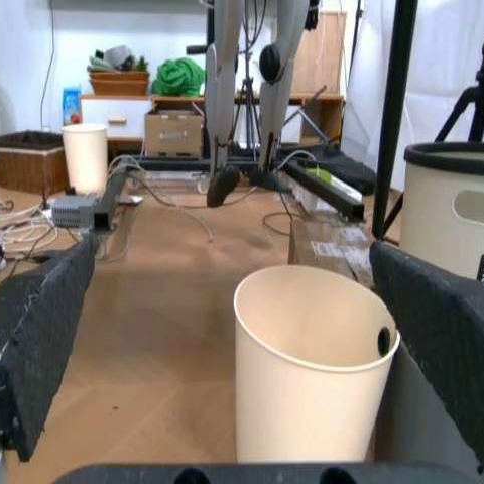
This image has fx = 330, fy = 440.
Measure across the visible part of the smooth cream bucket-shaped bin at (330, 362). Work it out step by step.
True size ≈ 19.6 cm
Opposite edges: (236, 364), (390, 362)
Size in pixels = √((390 − 236)² + (364 − 362)²) = 154 px
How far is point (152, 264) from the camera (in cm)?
119.8
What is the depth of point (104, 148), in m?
1.822
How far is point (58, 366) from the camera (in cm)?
9.4
